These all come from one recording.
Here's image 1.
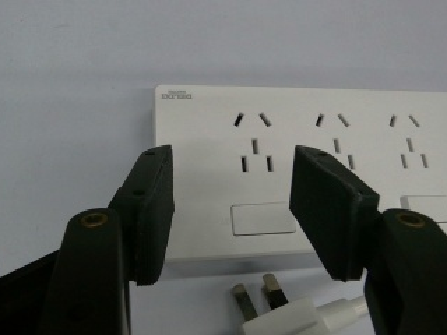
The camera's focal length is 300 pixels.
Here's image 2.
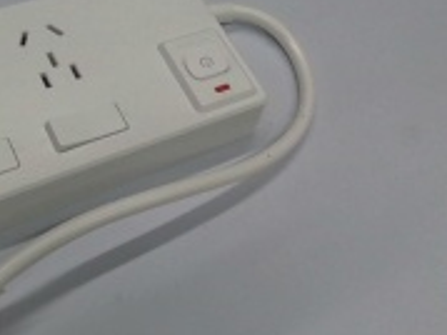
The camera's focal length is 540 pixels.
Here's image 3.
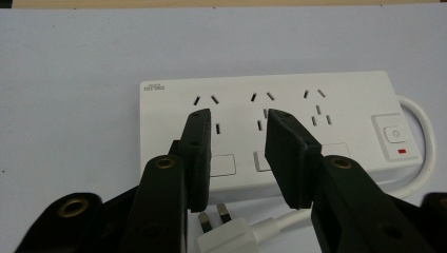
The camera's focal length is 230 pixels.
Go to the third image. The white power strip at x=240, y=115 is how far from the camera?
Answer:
0.168 meters.
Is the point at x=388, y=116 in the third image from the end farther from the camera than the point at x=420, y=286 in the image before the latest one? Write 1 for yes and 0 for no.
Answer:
0
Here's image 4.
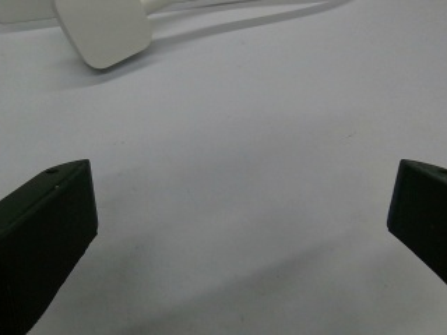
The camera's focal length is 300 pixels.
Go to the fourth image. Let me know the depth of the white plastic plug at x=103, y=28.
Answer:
0.133 meters.
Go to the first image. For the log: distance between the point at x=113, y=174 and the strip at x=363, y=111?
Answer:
0.137 meters.
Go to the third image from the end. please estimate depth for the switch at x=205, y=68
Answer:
0.226 meters.
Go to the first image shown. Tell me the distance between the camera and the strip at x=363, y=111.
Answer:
0.166 meters.
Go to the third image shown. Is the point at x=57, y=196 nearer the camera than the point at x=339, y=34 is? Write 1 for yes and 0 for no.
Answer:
1
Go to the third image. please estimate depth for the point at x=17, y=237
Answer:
0.146 meters.
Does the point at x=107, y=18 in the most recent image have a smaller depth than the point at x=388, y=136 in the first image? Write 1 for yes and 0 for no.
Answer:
1
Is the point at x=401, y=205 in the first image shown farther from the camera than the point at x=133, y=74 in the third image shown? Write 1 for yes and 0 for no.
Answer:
0
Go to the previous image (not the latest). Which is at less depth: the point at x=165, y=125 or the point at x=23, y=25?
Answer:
The point at x=165, y=125.
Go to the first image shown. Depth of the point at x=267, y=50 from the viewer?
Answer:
0.196 meters.
